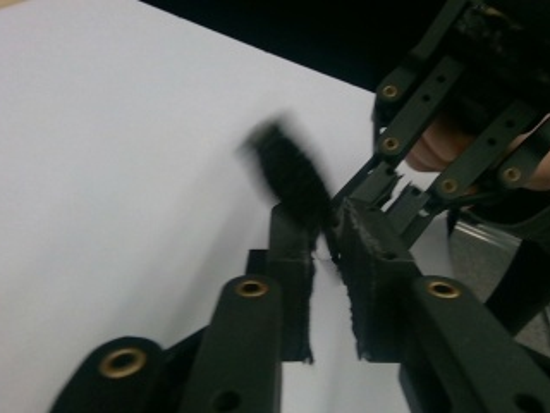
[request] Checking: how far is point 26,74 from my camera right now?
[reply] Roughly 33.8cm.
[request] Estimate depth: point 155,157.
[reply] I'd estimate 30.8cm.
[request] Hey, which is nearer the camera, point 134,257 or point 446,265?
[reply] The closer one is point 134,257.
